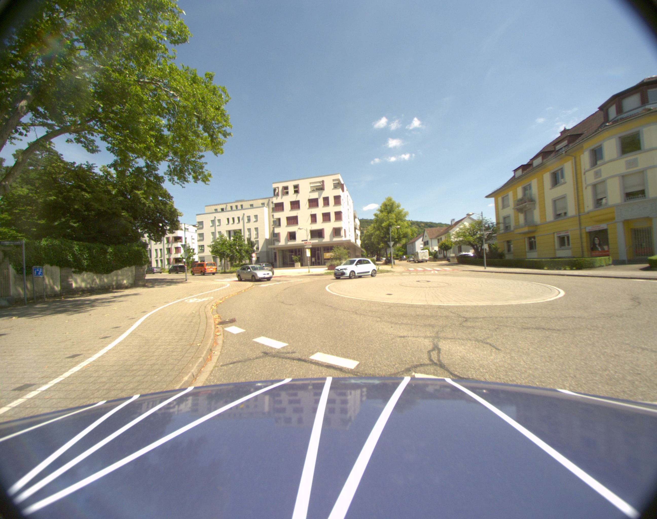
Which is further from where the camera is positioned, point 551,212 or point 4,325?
point 551,212

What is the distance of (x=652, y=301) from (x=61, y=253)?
2715 centimetres

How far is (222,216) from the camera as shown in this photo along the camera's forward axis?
54.1m

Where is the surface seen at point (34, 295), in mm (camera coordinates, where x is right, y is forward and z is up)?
(-16251, 12674, -1859)

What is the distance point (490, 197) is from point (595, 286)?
31.4 metres

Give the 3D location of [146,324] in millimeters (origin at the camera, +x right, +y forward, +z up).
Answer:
(-5178, 6511, -1764)

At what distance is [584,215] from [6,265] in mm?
40605

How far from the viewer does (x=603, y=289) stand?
30.2ft

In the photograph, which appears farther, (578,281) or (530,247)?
(530,247)

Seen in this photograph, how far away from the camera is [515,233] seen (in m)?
31.1

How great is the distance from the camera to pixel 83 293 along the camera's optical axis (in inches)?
593

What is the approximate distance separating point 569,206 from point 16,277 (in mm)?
41636

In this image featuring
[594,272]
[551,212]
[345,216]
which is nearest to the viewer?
[594,272]

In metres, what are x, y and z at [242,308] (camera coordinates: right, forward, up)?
(-3.31, 8.70, -1.73)

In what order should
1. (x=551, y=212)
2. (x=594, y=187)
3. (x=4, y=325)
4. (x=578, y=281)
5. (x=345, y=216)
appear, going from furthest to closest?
(x=345, y=216), (x=551, y=212), (x=594, y=187), (x=578, y=281), (x=4, y=325)

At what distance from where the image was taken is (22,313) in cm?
957

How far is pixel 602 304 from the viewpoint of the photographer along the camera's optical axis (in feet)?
23.0

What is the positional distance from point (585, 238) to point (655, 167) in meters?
6.64

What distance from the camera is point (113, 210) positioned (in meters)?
18.2

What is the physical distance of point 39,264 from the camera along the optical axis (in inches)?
510

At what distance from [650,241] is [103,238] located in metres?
41.7

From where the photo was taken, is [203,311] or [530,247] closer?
[203,311]

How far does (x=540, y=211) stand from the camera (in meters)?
26.4
